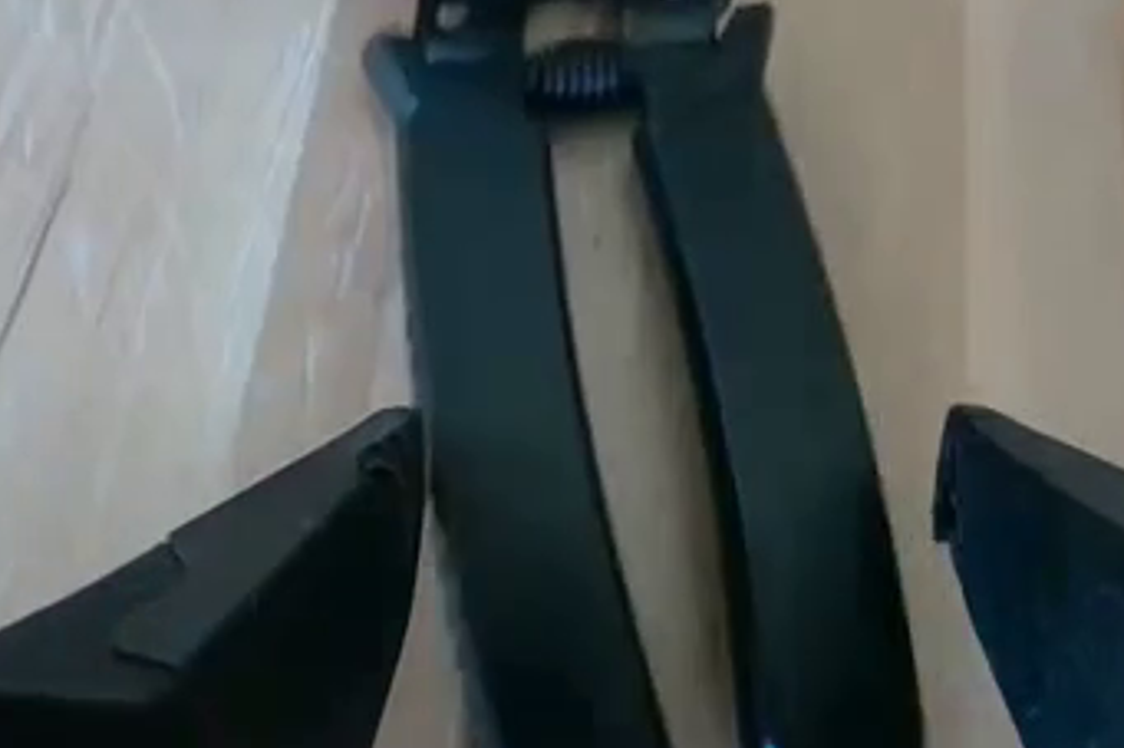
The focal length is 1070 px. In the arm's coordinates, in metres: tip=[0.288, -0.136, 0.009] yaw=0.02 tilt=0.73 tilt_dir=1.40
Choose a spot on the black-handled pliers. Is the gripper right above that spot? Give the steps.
Black-handled pliers: at (512, 430)
Going straight down, the gripper lands at: (664, 485)
Offset right in the image ≈ -0.019 m
Offset up in the image ≈ 0.004 m
Image right, in the arm's axes = (cos(yaw), sin(yaw)) = (cos(0.02), sin(0.02)) = (1.000, 0.020)
Image up, in the arm's axes = (-sin(yaw), cos(yaw)) = (-0.020, 1.000)
Move = offset right × image right + offset up × image up = -0.019 × (1.000, 0.020) + 0.004 × (-0.020, 1.000) = (-0.019, 0.004) m
Goal = tip + move = (0.288, -0.136) + (-0.019, 0.004) = (0.269, -0.132) m
Length of the move = √((-0.019)² + 0.004²) = 0.019 m
Lined up (within 0.02 m)? 0.019 < 0.02, so yes
